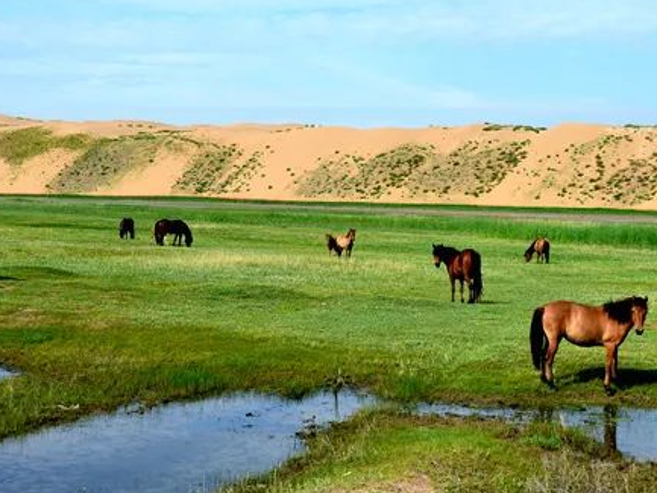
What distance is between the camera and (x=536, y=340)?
63.9ft

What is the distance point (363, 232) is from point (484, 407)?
4901 centimetres

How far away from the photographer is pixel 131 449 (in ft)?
52.7

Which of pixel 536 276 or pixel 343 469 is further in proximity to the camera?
pixel 536 276

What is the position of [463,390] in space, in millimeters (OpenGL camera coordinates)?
(2694, -2875, -19609)

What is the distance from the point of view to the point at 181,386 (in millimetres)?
20458

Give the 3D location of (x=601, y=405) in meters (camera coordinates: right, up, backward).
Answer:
(5.20, -3.03, -18.56)

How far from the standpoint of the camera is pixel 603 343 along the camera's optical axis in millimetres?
19296

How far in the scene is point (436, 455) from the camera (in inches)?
564

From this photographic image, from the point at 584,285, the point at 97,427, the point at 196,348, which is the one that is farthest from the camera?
the point at 584,285

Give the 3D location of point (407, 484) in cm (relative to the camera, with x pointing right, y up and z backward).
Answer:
(105, -317, -1311)

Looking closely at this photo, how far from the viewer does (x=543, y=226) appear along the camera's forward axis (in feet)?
226

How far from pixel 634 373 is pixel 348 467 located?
9002 millimetres

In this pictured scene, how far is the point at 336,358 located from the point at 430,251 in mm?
30322

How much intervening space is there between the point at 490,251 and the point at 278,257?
43.8 ft

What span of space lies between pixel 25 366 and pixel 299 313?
8618 mm

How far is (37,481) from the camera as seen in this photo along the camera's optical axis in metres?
14.3

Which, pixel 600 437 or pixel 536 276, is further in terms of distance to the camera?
pixel 536 276

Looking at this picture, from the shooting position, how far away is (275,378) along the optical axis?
69.3 feet

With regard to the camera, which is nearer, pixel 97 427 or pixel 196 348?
pixel 97 427

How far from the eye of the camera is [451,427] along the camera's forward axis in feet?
54.4

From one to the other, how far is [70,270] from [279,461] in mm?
24616

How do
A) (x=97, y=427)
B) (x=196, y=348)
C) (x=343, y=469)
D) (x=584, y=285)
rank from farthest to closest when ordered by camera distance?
(x=584, y=285) > (x=196, y=348) > (x=97, y=427) > (x=343, y=469)
